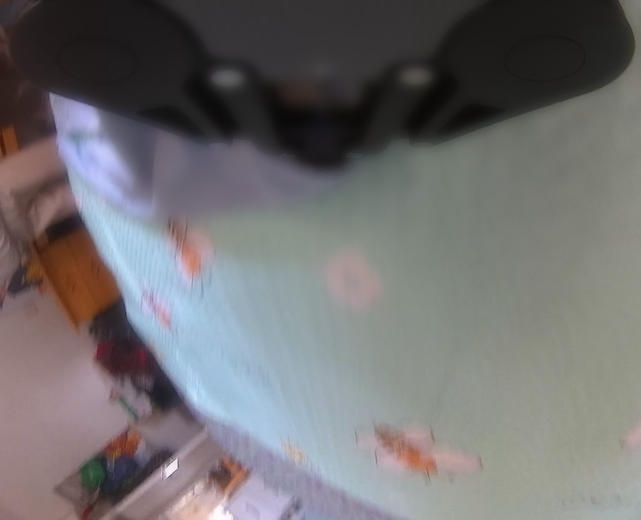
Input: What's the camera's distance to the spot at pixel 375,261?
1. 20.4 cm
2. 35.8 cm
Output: 1.
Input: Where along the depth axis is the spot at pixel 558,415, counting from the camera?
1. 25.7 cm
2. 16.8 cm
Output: 2.
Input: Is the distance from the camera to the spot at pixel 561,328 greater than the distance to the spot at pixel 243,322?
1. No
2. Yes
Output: 1.
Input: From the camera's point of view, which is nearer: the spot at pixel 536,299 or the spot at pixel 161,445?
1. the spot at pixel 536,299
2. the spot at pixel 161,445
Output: 1.
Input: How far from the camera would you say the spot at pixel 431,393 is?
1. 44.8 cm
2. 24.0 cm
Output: 2.
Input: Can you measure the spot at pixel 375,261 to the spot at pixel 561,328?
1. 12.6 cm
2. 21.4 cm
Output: 1.
